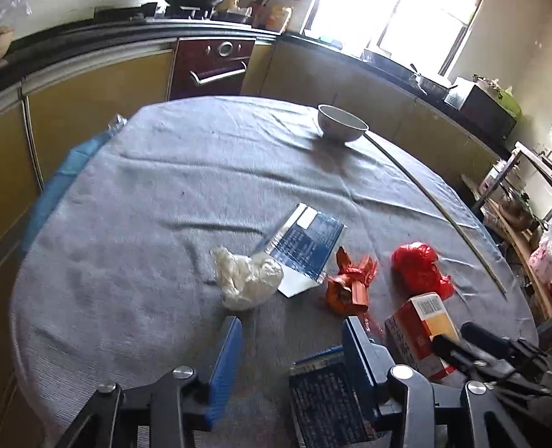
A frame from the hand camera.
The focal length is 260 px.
Q1. Determine whether the spot at pixel x=444, y=157 or the spot at pixel x=128, y=291 is closer to the camera.
[a] the spot at pixel x=444, y=157 [b] the spot at pixel x=128, y=291
A1. b

Q2. How much farther than the spot at pixel x=125, y=358 is the spot at pixel x=277, y=125 from the camera?
[a] 18 cm [b] 37 cm [c] 26 cm
A2. b

Q3. From the camera, how far is the spot at pixel x=242, y=372?
[a] 6 cm [b] 17 cm [c] 10 cm
A3. b

Q4. Along the viewing direction, how far away is the spot at pixel x=409, y=180?
[a] 220 cm [b] 26 cm [c] 108 cm [d] 53 cm
A4. d

Q5. Along the viewing direction, how far away is the spot at pixel x=270, y=326?
[a] 38 cm [b] 11 cm [c] 6 cm [d] 21 cm
A5. d

Q6. Measure the straight-line distance from the spot at pixel x=444, y=157 to the spot at pixel x=125, y=358.
[a] 176 cm [b] 83 cm
A6. a

Q7. What distance separates the spot at pixel x=242, y=372 from the spot at pixel x=128, y=291?
[a] 12 cm [b] 25 cm
A7. a

